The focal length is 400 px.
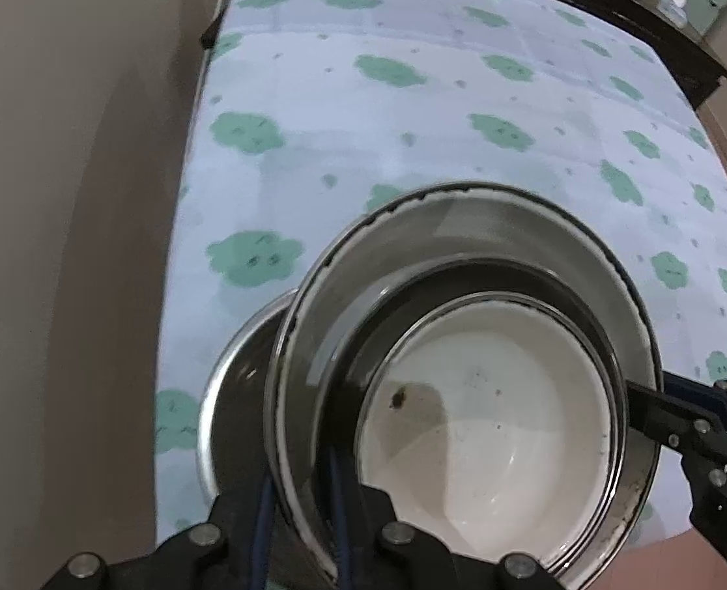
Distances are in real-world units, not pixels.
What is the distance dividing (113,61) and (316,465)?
820 millimetres

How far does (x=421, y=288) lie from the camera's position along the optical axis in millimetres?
128

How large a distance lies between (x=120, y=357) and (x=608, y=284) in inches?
28.91

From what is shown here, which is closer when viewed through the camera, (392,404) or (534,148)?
(392,404)

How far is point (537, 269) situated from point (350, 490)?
0.102 metres

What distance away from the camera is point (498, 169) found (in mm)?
341

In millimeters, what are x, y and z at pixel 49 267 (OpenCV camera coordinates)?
(-418, -55, 418)

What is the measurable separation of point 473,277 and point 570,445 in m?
0.085

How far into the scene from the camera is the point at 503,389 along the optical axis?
0.507 feet

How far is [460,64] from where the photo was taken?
0.389 meters

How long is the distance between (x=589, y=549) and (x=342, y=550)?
0.124 metres

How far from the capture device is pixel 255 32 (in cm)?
37.1

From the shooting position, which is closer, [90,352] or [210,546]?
[210,546]

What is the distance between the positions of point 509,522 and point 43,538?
1.764ft

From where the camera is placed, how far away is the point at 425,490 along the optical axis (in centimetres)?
14.5

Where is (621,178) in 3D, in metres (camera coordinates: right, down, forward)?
(0.297, -0.144, 0.375)

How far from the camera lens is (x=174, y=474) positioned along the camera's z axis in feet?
0.735

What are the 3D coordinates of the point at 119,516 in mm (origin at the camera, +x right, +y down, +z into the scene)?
(-423, 381, 524)

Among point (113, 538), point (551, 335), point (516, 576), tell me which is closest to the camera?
point (516, 576)

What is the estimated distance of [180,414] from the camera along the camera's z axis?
0.238 m

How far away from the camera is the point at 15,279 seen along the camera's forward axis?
0.345 meters

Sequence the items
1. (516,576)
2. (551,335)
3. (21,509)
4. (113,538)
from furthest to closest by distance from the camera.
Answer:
(113,538), (21,509), (551,335), (516,576)
